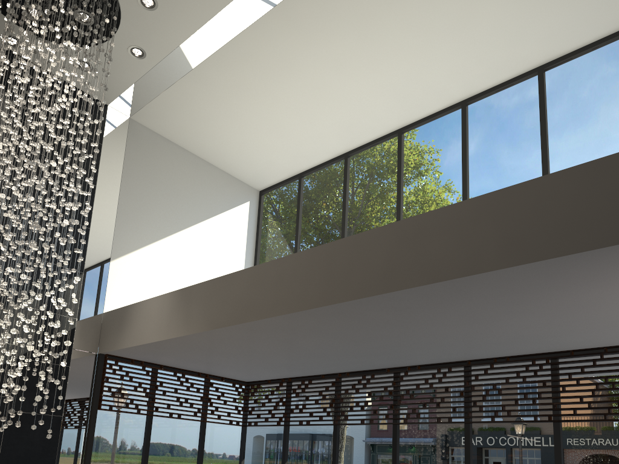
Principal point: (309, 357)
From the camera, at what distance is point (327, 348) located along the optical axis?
5215mm

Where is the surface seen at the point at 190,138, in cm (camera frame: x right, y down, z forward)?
(-163, -299, 714)

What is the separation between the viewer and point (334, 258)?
3866mm

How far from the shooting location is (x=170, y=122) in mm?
6824

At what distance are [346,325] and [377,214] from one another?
2905mm

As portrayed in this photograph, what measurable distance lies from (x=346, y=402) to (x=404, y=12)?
413cm

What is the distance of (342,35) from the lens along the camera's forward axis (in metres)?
5.30

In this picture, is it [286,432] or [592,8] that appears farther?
[286,432]

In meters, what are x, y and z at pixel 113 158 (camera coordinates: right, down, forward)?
(-2.45, -2.49, 6.53)

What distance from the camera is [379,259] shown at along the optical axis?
3.58m

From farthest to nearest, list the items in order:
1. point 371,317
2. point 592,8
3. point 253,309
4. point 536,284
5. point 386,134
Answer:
point 386,134, point 592,8, point 253,309, point 371,317, point 536,284

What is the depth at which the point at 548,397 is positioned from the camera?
15.8ft

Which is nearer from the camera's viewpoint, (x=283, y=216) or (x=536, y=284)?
(x=536, y=284)

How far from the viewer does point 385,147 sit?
6.83m

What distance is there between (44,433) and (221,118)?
438 centimetres

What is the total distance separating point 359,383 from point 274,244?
2.89 m

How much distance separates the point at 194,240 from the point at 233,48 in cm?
257

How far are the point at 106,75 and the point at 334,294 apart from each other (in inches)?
127

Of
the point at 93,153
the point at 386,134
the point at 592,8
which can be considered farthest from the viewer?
the point at 386,134

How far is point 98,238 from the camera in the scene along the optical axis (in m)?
6.28

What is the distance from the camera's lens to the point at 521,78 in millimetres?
5675

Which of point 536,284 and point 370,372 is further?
point 370,372

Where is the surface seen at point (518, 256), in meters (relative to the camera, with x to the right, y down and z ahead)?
(1.17, -0.57, 2.92)
